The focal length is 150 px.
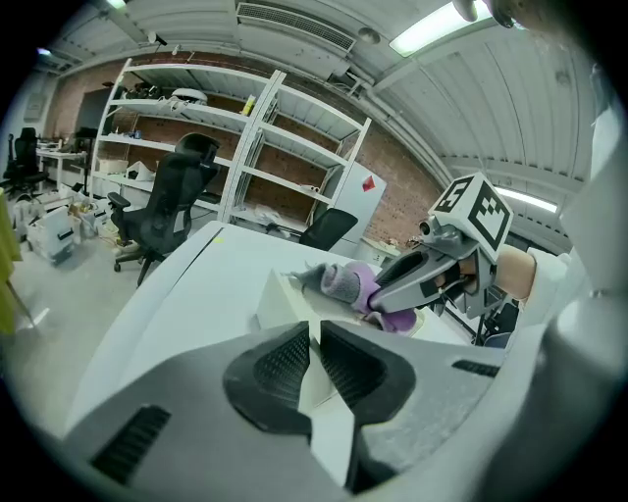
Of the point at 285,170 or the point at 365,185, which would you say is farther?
the point at 285,170

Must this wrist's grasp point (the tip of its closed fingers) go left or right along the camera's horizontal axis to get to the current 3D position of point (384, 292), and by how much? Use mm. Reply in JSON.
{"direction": "right", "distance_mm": 68}

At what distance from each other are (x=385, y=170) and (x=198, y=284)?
2.805m

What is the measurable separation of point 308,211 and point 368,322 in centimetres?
208.8

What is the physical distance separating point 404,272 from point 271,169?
6.749 ft

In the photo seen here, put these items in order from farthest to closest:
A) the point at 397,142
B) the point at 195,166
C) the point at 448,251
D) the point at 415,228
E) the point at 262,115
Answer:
the point at 415,228
the point at 397,142
the point at 262,115
the point at 195,166
the point at 448,251

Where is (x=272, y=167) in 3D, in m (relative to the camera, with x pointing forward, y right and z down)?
(1.779, -0.571, -1.077)

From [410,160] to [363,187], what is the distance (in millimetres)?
1662

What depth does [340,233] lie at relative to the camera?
39.40 inches

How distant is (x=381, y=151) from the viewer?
2067 millimetres

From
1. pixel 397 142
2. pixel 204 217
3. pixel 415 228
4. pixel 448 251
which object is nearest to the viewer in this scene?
pixel 448 251

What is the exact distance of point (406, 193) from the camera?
98.66 inches

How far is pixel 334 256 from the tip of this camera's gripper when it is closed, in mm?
539

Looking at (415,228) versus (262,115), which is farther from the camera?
(415,228)

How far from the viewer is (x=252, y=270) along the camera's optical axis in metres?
0.313

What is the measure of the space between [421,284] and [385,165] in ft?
8.927

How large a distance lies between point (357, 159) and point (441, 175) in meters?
1.836

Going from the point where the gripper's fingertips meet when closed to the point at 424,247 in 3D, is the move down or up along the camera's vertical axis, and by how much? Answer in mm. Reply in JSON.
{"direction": "up", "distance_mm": 55}

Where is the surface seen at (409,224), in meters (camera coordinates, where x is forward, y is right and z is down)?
(2.824, 1.985, -0.521)

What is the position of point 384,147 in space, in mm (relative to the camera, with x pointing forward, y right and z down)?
(2050, 1127, -1670)

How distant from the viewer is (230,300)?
212 mm

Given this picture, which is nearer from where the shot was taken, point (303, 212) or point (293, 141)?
point (293, 141)

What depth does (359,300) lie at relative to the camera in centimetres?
16.0

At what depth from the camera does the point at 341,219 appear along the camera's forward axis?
3.645 ft

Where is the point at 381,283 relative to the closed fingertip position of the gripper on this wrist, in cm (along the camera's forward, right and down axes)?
(8.4, 8.3, -0.4)

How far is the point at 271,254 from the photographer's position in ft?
1.368

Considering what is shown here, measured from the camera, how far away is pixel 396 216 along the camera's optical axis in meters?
2.658
